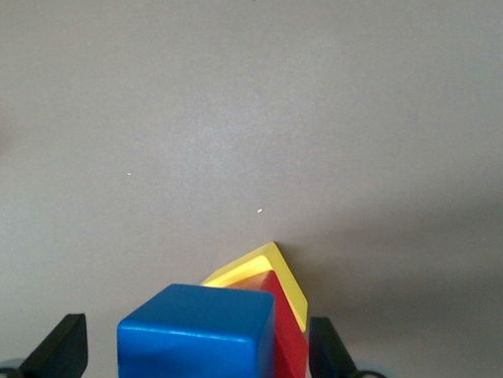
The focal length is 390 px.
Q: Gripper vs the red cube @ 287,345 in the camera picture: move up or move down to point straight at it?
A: down
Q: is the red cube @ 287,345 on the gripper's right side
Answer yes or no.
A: Yes.
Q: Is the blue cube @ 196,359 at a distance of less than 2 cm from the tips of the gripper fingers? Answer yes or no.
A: No.
